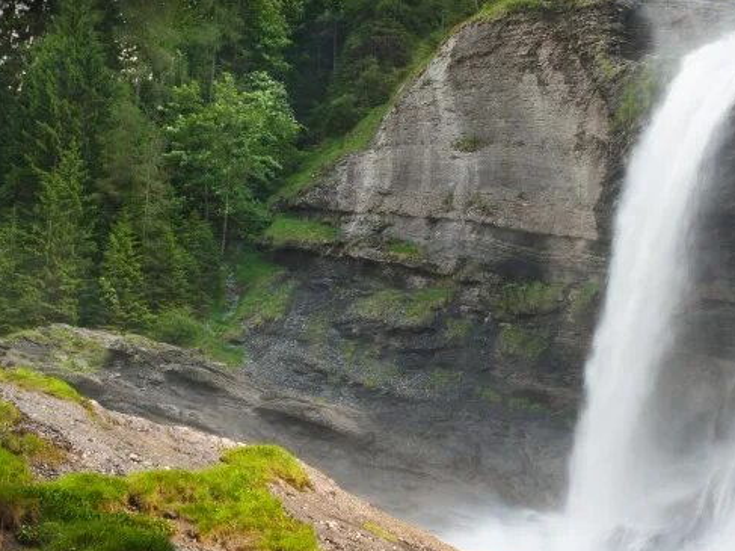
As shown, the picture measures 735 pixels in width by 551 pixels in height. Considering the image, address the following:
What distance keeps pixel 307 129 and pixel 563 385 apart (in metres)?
28.1

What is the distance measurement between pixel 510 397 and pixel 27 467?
2671 centimetres

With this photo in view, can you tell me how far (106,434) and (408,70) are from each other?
41484mm

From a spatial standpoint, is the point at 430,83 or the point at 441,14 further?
the point at 441,14

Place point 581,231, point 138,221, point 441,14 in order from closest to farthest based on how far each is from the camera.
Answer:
point 581,231, point 138,221, point 441,14

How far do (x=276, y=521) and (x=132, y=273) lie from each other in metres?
31.2

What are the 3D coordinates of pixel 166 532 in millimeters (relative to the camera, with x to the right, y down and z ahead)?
(-2961, 3775, 14935)

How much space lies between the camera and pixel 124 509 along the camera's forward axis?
1561 centimetres

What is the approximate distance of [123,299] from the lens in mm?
45405

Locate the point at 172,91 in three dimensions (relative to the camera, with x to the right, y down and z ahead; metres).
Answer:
(-11.21, -10.59, 57.96)

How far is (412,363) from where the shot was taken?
139 ft

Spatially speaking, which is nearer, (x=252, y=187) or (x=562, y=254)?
(x=562, y=254)

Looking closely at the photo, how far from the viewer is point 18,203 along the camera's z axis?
53.6m

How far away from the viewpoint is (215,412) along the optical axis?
3716 centimetres

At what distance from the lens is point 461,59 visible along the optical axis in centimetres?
4760

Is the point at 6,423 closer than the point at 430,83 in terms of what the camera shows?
Yes

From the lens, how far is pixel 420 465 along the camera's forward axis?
37.8m

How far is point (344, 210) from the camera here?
4871cm

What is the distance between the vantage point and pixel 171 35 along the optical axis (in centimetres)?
6122

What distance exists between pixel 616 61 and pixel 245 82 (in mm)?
25832

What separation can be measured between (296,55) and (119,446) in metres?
52.4

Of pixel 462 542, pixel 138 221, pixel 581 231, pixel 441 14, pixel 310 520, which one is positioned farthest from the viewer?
pixel 441 14

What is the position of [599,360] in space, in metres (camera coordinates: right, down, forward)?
(8.45, 3.08, 38.37)
